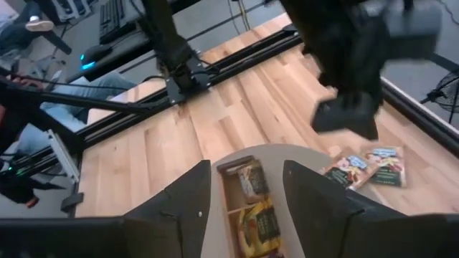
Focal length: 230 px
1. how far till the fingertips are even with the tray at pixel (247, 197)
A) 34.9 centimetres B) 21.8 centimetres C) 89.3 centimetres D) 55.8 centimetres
B)
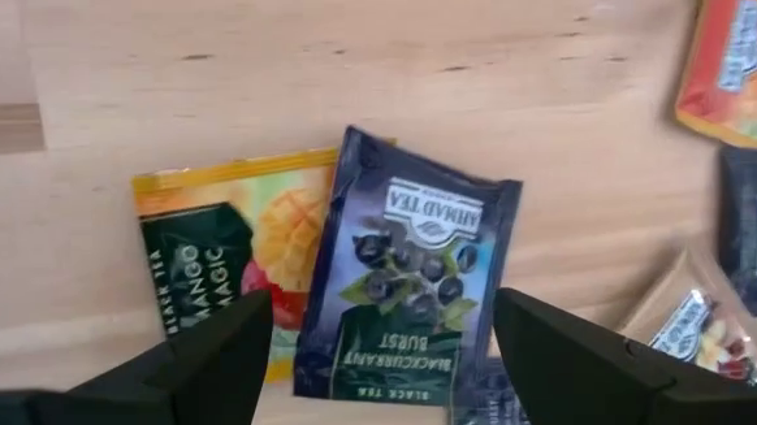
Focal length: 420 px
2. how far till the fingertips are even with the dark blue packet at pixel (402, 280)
1.8 centimetres
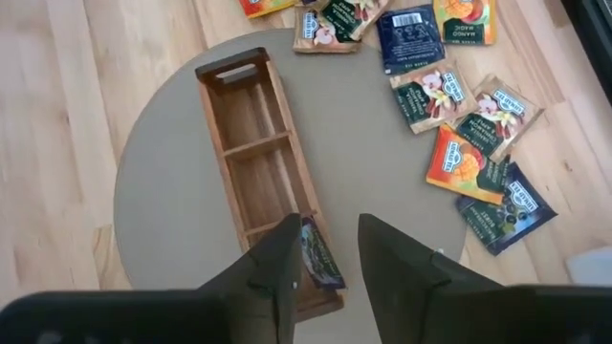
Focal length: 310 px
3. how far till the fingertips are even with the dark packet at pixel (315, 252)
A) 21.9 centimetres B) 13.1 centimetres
B)
